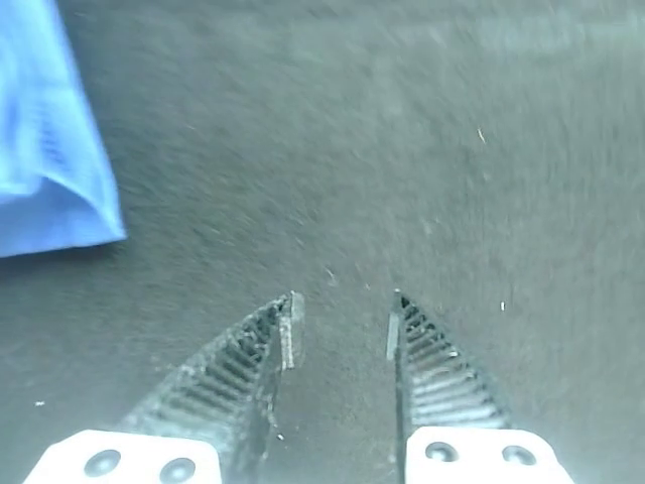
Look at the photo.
In camera coordinates, the blue shirt near <50, 162> has a depth of 15.0 centimeters.
The spot at <56, 223> appears at a camera distance of 15.4 centimeters.
The spot at <356, 469> lies at roughly 17.5 centimeters from the camera.
The nearer to the camera, of the spot at <61, 129> and the spot at <371, 455>, is the spot at <61, 129>.
The estimated depth of the spot at <244, 226> from the camera is 16.1 centimeters.
